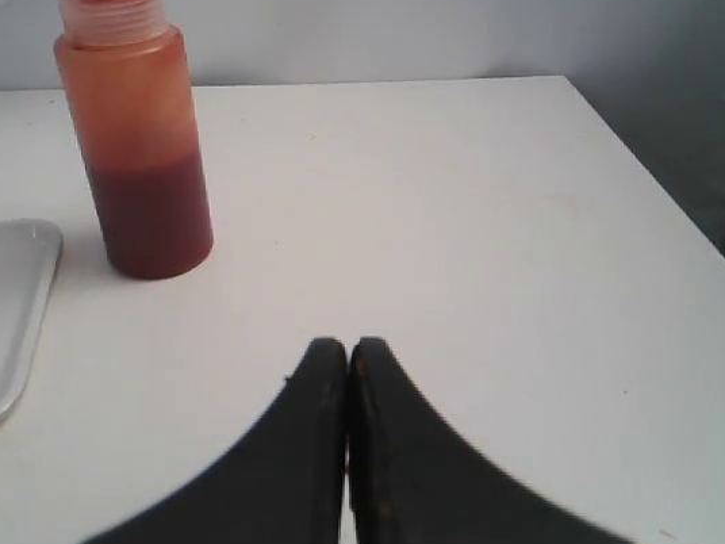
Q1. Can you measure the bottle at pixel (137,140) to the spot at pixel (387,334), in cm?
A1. approx. 19.1 centimetres

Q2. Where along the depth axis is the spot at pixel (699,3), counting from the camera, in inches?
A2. approx. 29.3 inches

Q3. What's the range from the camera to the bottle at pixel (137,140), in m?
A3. approx. 0.390 metres

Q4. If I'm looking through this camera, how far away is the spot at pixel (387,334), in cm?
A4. approx. 41.0 centimetres

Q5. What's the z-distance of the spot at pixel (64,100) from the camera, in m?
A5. approx. 0.724 metres

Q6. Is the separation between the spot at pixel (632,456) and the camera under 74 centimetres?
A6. yes

